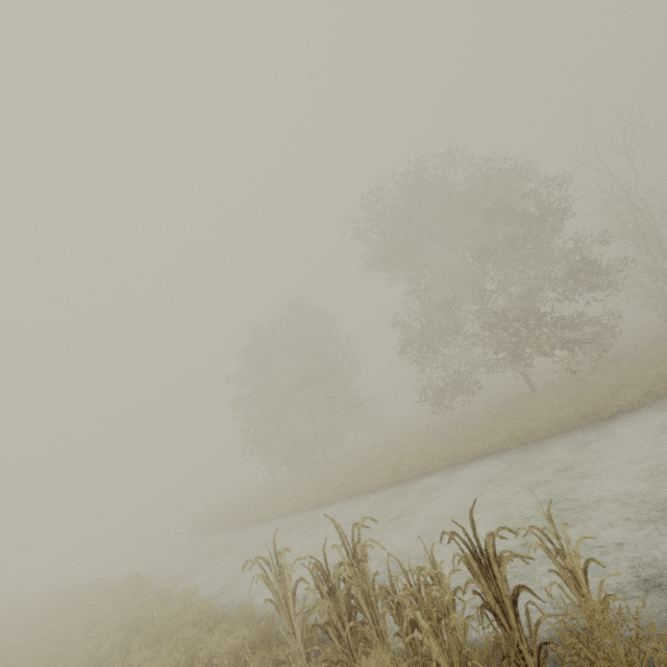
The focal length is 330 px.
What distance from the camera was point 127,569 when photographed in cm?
2342

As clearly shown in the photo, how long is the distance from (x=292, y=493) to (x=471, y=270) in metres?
18.7

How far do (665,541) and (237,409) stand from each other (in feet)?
88.3

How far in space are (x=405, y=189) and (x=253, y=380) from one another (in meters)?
18.9

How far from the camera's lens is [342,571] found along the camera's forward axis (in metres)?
4.59

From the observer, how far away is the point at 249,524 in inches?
794

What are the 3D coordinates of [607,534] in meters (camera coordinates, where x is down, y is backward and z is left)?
(3.45, -5.74, -4.71)

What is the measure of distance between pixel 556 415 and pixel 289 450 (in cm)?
2175

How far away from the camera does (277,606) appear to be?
5.71m

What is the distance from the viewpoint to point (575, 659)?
2.76m

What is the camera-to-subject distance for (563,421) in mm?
12672

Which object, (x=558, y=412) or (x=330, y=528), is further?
(x=558, y=412)

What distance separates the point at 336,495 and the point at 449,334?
1118 cm

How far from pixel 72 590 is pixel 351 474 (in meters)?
16.6

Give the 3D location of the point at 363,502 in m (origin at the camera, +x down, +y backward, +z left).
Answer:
(7.26, -14.30, -1.27)

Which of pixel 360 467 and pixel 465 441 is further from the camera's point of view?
pixel 360 467

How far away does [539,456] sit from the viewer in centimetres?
1080

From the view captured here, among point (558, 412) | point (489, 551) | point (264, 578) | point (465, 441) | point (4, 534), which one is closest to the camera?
point (489, 551)

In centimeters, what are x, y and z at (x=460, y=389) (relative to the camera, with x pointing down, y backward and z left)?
(343, -2053, -780)

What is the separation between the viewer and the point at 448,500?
1050 centimetres

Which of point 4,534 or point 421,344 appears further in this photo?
point 4,534

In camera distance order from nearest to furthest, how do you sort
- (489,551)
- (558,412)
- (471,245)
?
(489,551), (558,412), (471,245)

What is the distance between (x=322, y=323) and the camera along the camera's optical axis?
28.9 m
